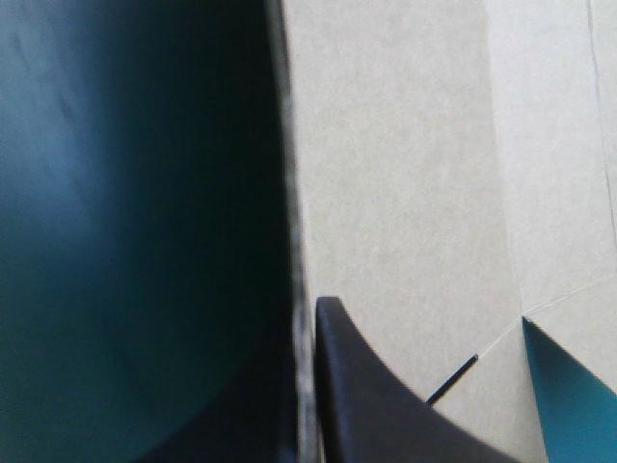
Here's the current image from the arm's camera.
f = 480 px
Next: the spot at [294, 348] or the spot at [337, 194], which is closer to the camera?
the spot at [294, 348]
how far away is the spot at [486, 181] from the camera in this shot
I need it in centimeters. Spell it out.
twenty-nine centimetres
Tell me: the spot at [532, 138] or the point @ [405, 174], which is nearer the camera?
the point @ [405, 174]
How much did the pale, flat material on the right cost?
The photo can't show what it cost, so I can't tell.
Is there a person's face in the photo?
No, there is no face in view.
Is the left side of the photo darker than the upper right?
Yes, it's much darker.
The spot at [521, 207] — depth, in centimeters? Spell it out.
thirty-one centimetres
